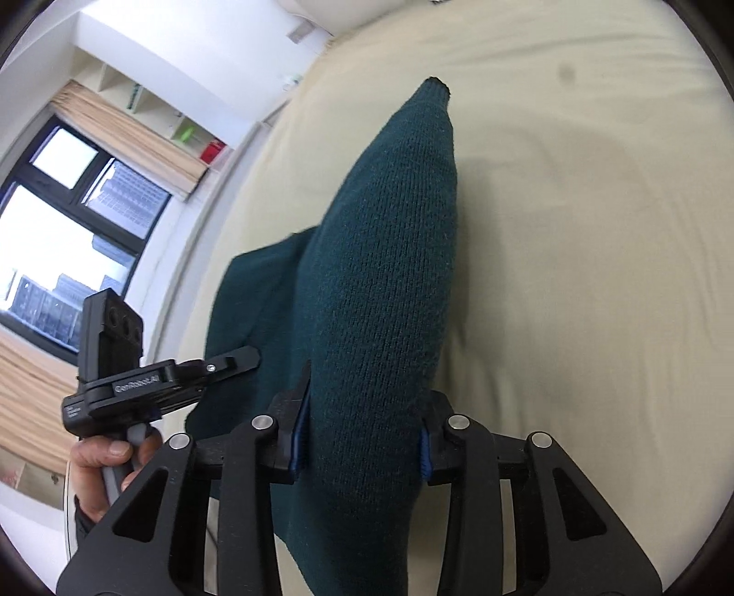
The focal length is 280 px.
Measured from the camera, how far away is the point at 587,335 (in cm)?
12.8

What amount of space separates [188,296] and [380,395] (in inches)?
57.75

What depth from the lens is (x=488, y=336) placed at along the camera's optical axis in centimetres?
17.1

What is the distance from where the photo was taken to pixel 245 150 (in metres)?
1.522

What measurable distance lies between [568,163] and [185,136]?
2606 mm

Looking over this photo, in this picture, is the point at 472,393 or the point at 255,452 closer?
the point at 255,452

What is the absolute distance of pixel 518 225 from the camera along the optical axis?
18.4cm

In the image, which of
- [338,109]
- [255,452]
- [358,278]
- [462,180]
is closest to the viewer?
[255,452]

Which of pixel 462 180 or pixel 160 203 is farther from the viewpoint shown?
pixel 160 203

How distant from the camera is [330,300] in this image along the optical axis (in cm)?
9.5

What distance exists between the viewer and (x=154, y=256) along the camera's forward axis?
6.206ft

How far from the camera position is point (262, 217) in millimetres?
463

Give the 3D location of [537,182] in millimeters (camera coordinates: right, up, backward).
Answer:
(145, 93, -182)

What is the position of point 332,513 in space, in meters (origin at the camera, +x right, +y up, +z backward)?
(-0.009, -0.075, -0.077)

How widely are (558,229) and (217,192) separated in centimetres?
164.1

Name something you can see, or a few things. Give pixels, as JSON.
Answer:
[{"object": "window", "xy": [69, 220]}]

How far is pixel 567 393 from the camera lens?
12.4cm
